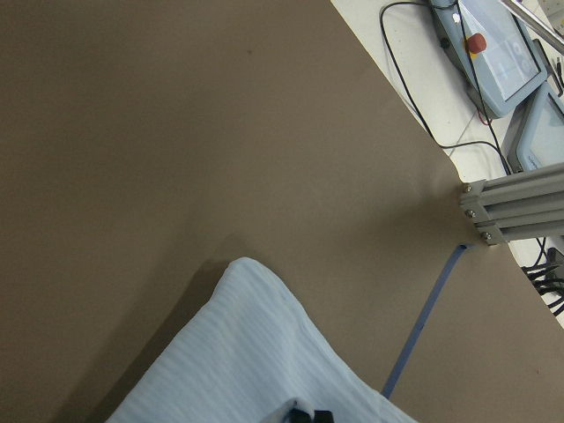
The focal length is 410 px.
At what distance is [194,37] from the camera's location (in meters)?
0.302

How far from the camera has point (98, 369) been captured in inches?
9.17

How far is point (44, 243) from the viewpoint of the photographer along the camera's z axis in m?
0.229

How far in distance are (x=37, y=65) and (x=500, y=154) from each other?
632 mm

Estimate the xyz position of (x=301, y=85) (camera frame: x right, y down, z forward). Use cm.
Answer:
(1.6, -11.0, 34.9)

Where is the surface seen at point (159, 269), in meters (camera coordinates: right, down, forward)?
(-0.078, 0.035, 0.261)

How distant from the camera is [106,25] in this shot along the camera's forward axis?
10.58 inches

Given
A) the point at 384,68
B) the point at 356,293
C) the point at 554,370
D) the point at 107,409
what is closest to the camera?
the point at 107,409

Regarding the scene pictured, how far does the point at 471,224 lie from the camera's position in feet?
1.441

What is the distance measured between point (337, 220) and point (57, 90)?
0.222 metres

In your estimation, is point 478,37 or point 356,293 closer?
point 356,293

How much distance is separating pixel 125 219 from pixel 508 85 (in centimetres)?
68.5

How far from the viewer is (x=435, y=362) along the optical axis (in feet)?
1.243

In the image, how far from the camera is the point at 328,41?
1.227 feet

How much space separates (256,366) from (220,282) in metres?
0.067

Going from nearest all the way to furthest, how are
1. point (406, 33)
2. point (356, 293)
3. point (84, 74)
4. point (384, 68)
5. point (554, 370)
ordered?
1. point (84, 74)
2. point (356, 293)
3. point (554, 370)
4. point (384, 68)
5. point (406, 33)

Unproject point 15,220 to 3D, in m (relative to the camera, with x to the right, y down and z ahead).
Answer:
(-0.146, 0.004, 0.224)

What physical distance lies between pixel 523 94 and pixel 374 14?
320 mm

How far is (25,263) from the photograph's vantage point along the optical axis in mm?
223

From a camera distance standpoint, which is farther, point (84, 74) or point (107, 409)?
point (84, 74)

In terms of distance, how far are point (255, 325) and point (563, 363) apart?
434 millimetres

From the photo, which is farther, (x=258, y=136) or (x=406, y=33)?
(x=406, y=33)

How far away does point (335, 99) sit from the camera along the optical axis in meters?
0.367
